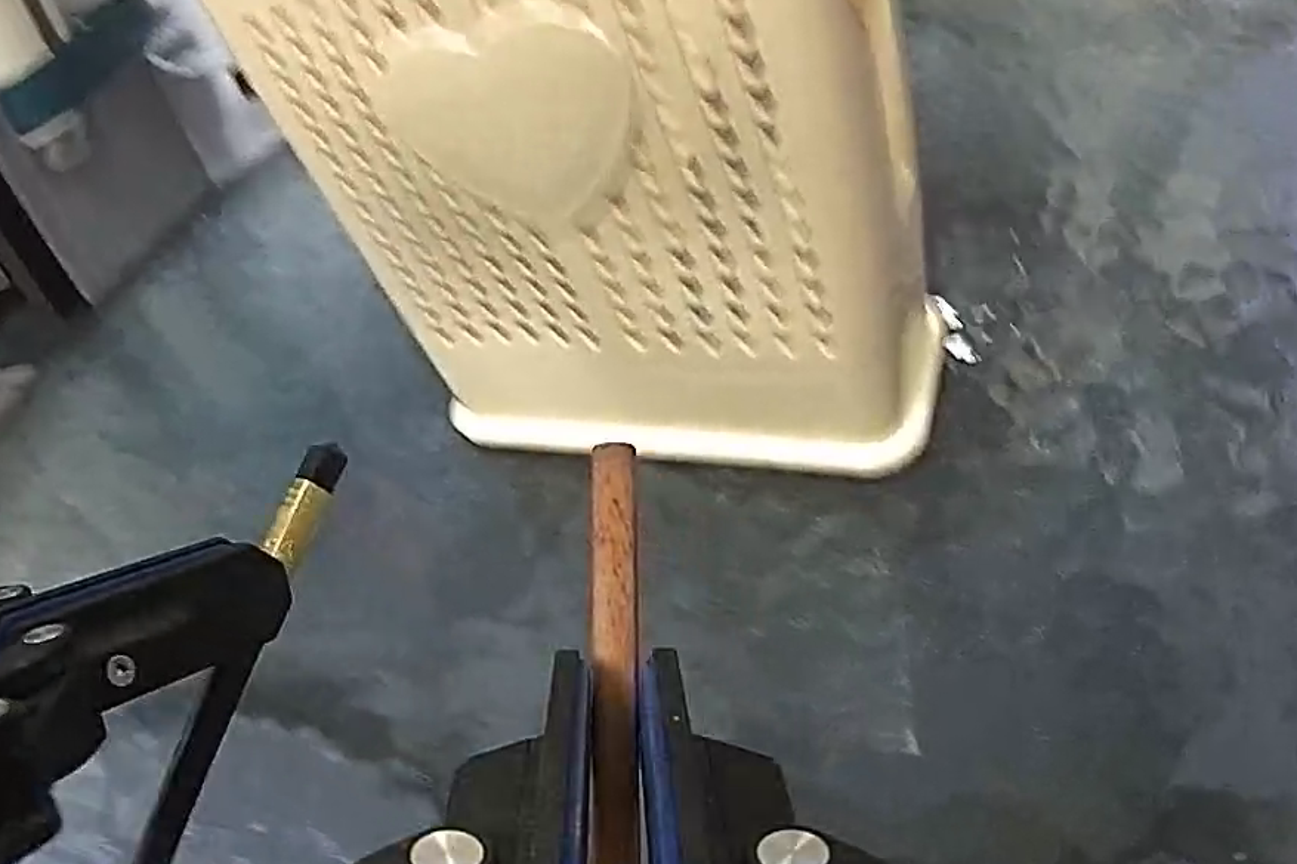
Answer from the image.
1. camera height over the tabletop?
164 mm
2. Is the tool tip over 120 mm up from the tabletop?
nope
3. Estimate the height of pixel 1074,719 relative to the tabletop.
0 mm
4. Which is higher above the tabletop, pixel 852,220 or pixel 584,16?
pixel 584,16
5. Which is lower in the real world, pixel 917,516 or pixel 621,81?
pixel 917,516
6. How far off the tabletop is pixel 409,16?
126 mm
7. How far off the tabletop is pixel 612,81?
105 mm
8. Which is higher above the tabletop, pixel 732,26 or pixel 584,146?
pixel 732,26
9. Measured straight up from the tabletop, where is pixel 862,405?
21 mm
